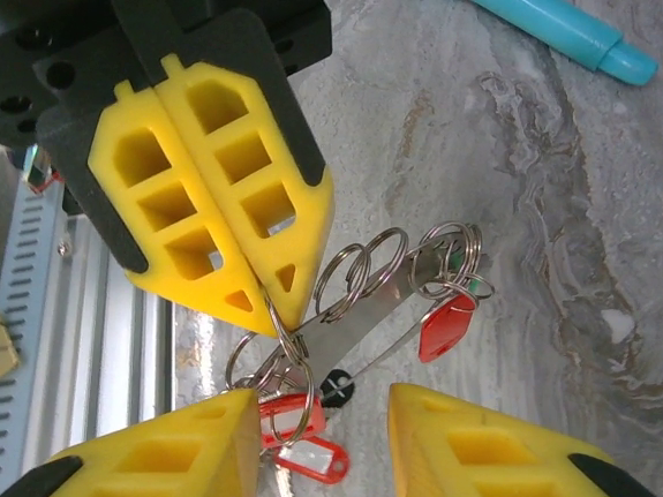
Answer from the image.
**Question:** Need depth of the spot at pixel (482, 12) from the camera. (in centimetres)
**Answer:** 41.5 cm

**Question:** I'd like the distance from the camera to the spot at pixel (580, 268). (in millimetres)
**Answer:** 308 mm

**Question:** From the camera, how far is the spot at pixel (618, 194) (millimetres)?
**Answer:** 328 mm

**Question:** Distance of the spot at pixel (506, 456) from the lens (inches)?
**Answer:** 2.8 in

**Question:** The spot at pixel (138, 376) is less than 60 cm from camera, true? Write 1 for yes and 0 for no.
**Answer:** 1

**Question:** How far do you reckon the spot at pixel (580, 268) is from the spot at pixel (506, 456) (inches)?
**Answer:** 10.8 in

